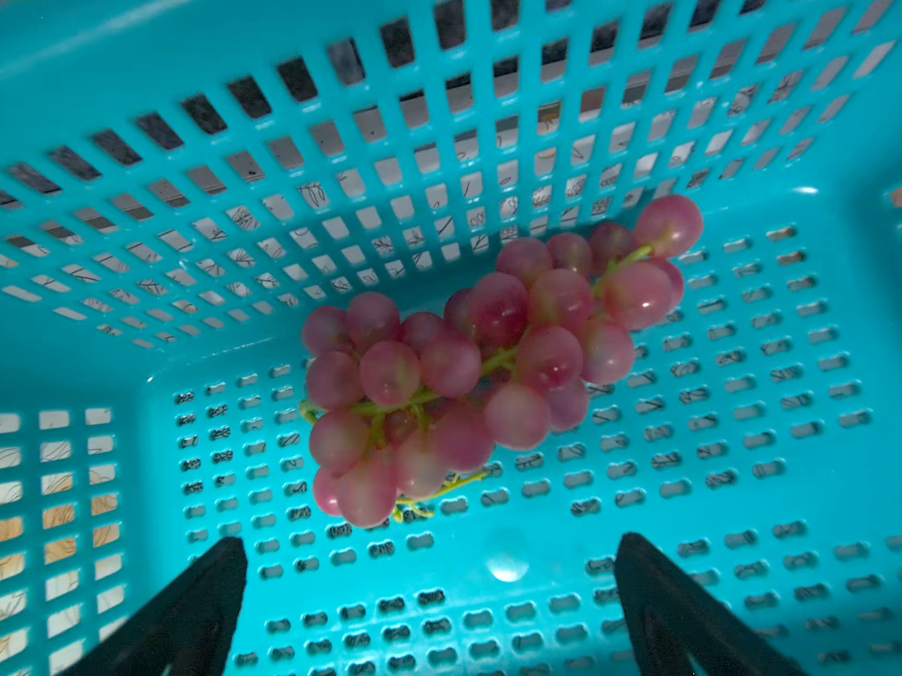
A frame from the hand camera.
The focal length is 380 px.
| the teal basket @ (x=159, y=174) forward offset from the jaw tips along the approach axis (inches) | 1.4 |
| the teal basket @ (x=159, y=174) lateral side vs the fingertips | left |
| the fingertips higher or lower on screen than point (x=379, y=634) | higher |
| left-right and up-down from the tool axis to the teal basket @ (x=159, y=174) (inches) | 2.6 left, then 3.2 up |
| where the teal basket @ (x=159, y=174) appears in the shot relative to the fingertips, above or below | above |
